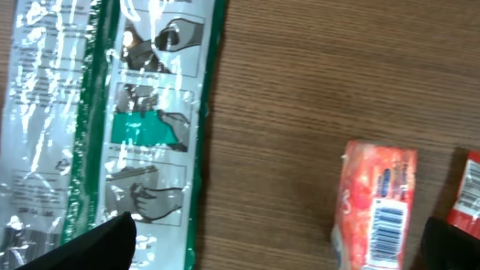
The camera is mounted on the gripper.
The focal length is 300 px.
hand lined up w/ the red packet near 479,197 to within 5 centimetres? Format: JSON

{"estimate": false}

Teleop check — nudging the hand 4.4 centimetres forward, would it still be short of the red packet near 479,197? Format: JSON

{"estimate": true}

